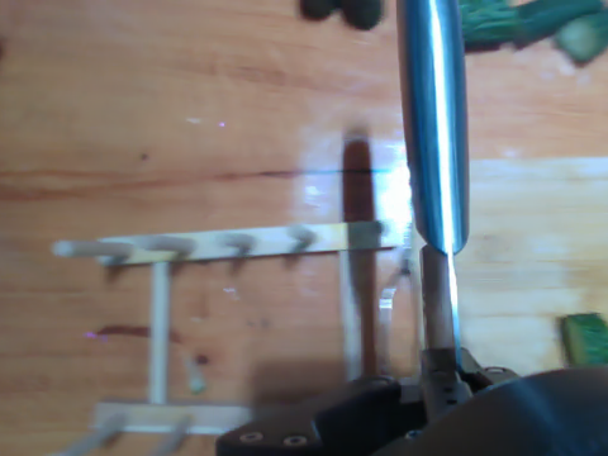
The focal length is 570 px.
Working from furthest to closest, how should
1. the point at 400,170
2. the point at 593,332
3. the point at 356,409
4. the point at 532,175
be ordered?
the point at 400,170, the point at 532,175, the point at 593,332, the point at 356,409

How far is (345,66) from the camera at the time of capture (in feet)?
1.400

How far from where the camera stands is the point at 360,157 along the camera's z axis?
1.385 ft

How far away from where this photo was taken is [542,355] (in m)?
0.385

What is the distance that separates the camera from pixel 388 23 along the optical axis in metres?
0.428

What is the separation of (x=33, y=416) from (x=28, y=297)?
84 mm

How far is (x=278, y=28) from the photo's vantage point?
43.2cm

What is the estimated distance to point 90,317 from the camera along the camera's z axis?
427 mm

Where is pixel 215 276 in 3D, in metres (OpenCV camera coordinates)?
(-0.064, 0.036, 0.424)

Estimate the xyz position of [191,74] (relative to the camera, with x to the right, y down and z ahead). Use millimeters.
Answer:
(-83, -114, 434)

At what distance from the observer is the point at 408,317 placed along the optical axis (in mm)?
414

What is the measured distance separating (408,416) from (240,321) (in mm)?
296

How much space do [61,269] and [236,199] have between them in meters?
0.135

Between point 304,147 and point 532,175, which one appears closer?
point 532,175

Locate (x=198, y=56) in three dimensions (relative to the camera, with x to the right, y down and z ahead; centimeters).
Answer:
(-7.8, -12.7, 43.4)

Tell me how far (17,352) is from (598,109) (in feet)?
1.502

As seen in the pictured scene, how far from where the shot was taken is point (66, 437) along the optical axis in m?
0.422

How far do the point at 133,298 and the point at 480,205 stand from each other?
0.846 feet

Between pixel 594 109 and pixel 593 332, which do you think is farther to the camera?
pixel 594 109

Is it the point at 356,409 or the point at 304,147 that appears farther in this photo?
the point at 304,147

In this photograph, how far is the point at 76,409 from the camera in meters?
0.424

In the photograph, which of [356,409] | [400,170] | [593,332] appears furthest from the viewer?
[400,170]

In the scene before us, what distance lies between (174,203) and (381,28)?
20.2cm
